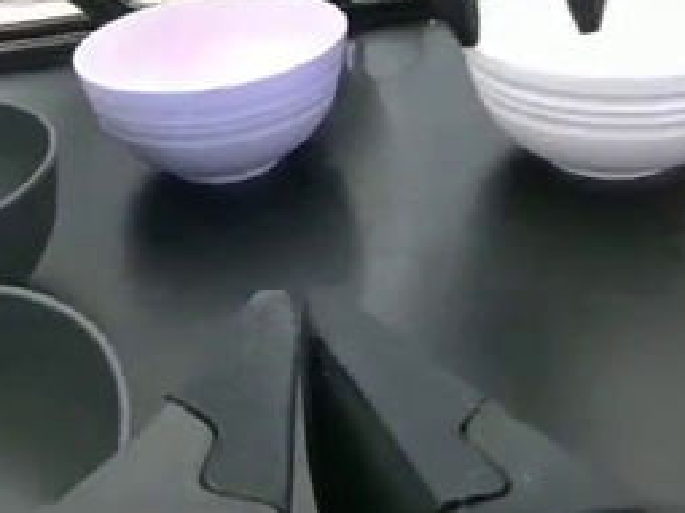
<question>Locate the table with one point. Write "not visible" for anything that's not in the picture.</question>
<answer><474, 280></answer>
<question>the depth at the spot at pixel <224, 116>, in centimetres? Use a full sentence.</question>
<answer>The range from the camera to the spot at pixel <224, 116> is 41.4 centimeters.</answer>
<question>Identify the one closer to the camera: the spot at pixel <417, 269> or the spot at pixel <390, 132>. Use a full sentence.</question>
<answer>Of the spot at pixel <417, 269> and the spot at pixel <390, 132>, the one in front from the camera's view is the spot at pixel <417, 269>.</answer>
